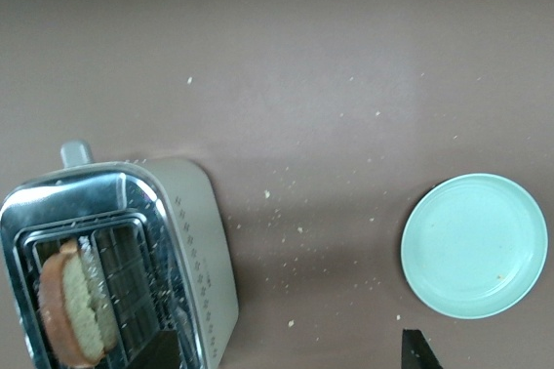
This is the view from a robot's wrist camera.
Would rotating the camera to the left push the toaster further from the centre of view? Format: JSON
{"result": "no"}
Someone sharing the camera's viewpoint is told to glance toward the plate at pixel <475, 236>. With 12 o'clock straight ahead, should they glance nearer 3 o'clock or 9 o'clock? Format: JSON
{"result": "3 o'clock"}
After a quarter turn to the right, which edge would the toaster be closer to, the top or bottom? Format: JSON
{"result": "top"}
